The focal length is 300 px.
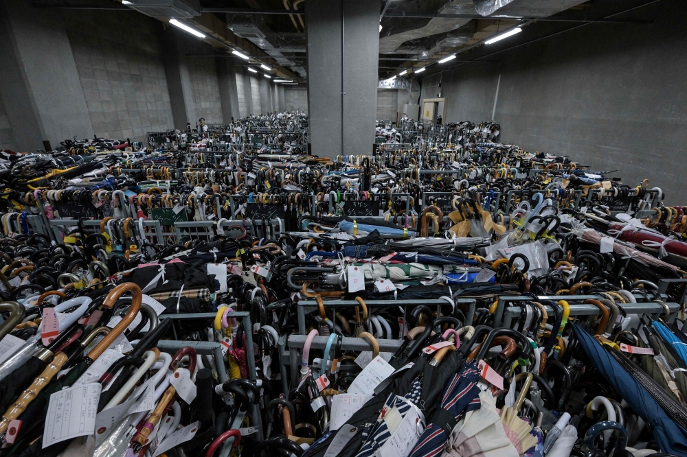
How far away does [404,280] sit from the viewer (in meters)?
2.44

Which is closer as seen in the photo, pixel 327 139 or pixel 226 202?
pixel 226 202

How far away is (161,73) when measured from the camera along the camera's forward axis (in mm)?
14727

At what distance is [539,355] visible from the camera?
1.76 m

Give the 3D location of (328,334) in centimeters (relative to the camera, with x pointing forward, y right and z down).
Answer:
(219, -11, 79)

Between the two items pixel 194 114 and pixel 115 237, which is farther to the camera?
pixel 194 114

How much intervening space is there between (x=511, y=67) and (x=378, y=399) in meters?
17.5

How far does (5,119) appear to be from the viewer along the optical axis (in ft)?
27.2

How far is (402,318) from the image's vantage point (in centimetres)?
232

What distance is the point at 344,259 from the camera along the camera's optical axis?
2.69 m

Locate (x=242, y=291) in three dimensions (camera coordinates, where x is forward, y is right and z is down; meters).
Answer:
(2.32, -0.79, 0.49)

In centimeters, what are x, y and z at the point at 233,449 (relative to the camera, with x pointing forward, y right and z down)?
(166, -62, 124)

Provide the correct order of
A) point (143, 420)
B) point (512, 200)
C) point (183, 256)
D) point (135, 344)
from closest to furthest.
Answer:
point (143, 420)
point (135, 344)
point (183, 256)
point (512, 200)

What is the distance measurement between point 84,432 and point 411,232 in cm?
312

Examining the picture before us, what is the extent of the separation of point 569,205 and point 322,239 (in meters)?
5.05

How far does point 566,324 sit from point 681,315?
101cm

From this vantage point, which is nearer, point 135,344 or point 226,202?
point 135,344

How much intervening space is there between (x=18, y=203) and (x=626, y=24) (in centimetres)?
1535

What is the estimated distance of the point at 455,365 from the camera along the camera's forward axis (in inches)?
62.8

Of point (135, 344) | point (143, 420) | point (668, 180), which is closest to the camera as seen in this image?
point (143, 420)

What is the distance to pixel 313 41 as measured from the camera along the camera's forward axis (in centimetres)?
780

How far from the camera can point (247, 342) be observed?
1846 mm

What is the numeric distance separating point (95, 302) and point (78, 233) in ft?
10.2
